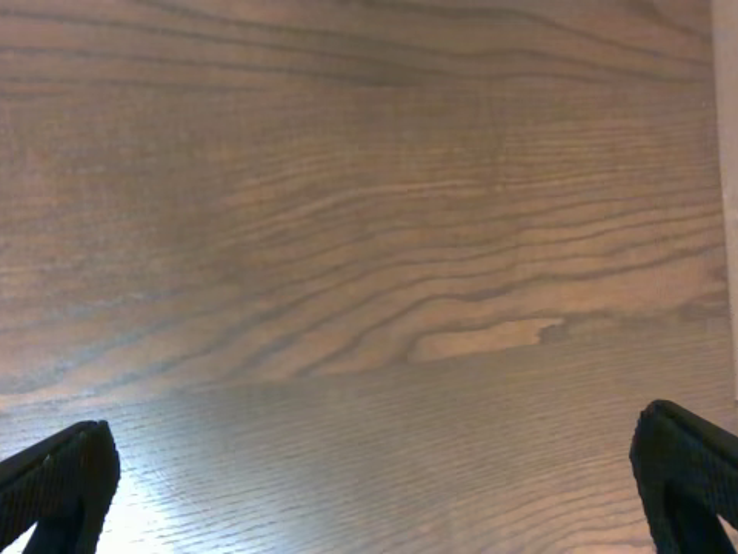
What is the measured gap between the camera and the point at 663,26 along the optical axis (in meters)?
0.402

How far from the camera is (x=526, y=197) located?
0.374 meters

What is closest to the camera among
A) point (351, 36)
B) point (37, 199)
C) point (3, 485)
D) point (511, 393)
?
point (3, 485)

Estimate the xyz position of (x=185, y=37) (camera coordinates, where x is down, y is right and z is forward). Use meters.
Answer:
(-0.154, -0.118, 0.315)

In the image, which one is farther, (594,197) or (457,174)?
(594,197)

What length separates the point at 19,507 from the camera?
0.220 ft

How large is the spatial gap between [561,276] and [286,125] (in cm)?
23.0

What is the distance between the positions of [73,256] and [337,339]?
6.87 inches

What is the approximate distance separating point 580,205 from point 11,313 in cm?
39.6

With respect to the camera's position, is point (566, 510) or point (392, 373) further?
point (566, 510)

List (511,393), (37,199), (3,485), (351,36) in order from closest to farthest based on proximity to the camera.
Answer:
(3,485) → (37,199) → (351,36) → (511,393)

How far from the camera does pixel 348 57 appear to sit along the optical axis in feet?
1.114

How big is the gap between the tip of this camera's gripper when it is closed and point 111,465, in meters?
0.046

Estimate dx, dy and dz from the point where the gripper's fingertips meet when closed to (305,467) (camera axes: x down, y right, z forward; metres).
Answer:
(0.094, -0.040, 0.241)

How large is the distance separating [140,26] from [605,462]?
1.492 feet

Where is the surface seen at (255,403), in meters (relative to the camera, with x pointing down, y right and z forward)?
(0.084, -0.075, 0.328)

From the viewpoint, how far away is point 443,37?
1.168 feet

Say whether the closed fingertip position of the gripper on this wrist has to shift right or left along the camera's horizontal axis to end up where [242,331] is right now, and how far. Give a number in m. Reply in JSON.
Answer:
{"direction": "left", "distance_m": 0.080}

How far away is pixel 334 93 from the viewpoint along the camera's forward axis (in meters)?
0.338

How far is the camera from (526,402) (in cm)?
37.6

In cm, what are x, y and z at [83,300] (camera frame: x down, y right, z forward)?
(1.5, -17.7, 30.2)

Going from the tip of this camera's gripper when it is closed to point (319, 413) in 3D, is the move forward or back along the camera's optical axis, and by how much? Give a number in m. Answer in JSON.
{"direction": "forward", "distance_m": 0.243}

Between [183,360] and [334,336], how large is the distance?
99mm

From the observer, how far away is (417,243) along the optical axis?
353mm

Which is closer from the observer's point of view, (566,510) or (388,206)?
(388,206)

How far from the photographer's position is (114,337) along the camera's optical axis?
30.7cm

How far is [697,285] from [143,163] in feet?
1.413
